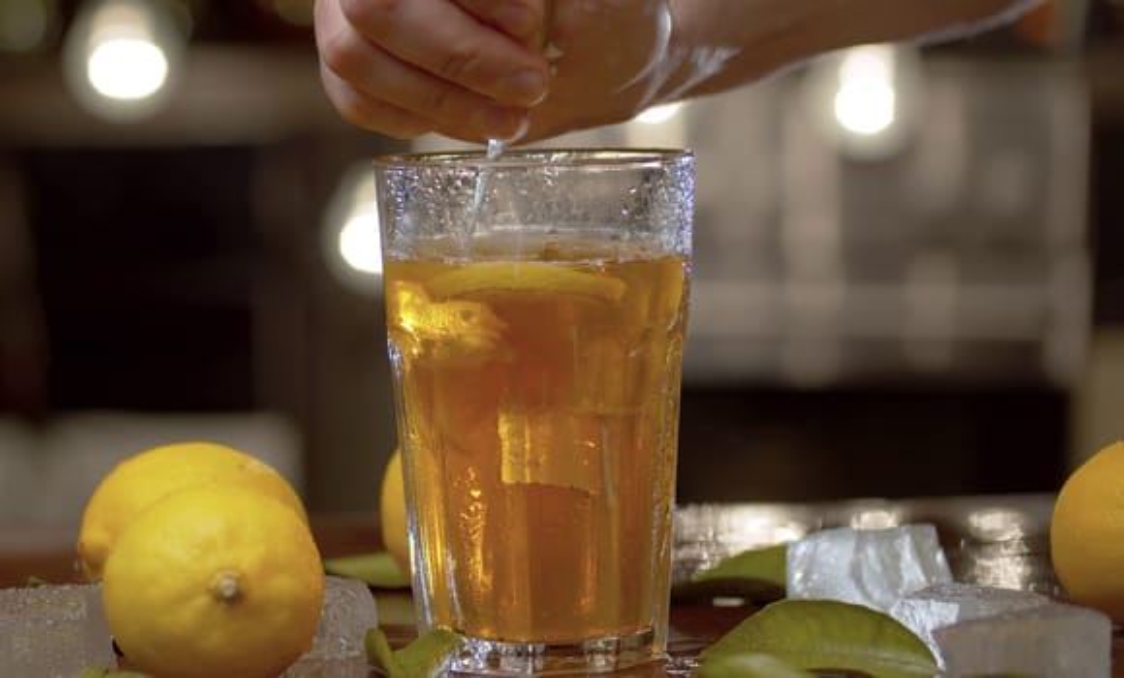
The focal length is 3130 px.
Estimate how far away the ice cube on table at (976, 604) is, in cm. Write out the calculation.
Endpoints: (890, 614), (1051, 599)
True size ≈ 4.2 cm
Apparent size = √((1051 − 890)² + (614 − 599)²) = 162 px
Distance = focal length × true size / apparent size = 3130 × 4.2 / 162 = 81.1 cm
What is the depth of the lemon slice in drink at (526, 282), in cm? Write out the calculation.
Endpoints: (428, 282), (626, 284)
True size ≈ 5.2 cm
Apparent size = √((626 − 428)² + (284 − 282)²) = 198 px
Distance = focal length × true size / apparent size = 3130 × 5.2 / 198 = 82.2 cm
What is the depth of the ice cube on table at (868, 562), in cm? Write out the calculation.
Endpoints: (785, 574), (949, 566)
True size ≈ 4.6 cm
Apparent size = √((949 − 785)² + (574 − 566)²) = 164 px
Distance = focal length × true size / apparent size = 3130 × 4.6 / 164 = 87.8 cm
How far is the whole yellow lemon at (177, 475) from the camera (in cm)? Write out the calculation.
Endpoints: (75, 553), (297, 492)
True size ≈ 6.5 cm
Apparent size = √((297 − 75)² + (553 − 492)²) = 230 px
Distance = focal length × true size / apparent size = 3130 × 6.5 / 230 = 88.5 cm
